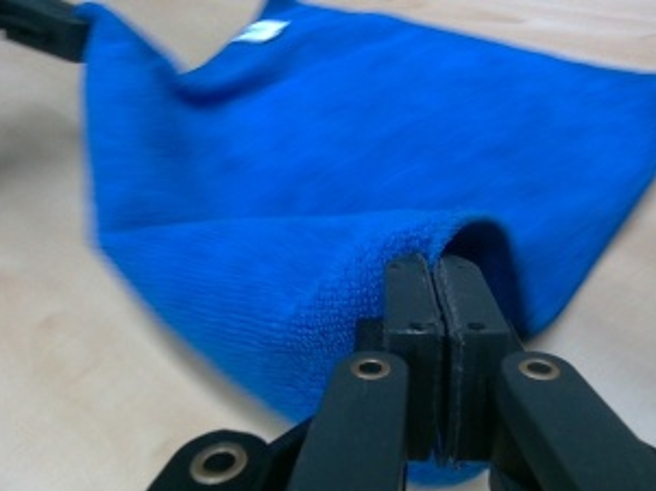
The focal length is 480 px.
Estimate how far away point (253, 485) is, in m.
0.053
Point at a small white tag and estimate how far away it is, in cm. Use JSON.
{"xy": [264, 29], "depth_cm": 32.4}
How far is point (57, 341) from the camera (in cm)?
20.4
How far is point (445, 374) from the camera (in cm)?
7.9
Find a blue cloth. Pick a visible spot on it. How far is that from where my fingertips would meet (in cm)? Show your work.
Where the fingertips would meet: at (424, 289), depth ≈ 11.2 cm
Blue cloth: at (369, 138), depth ≈ 23.4 cm
Ahead = object depth - fingertip depth = 23.4 - 11.2 = 12.2 cm
Right of the fingertips ≈ -1.8 cm
Down from the fingertips ≈ -6.7 cm
Distance = √(ahead² + right² + down²) = √(12.2² + (-1.8)² + (-6.7)²) = 14.0 cm
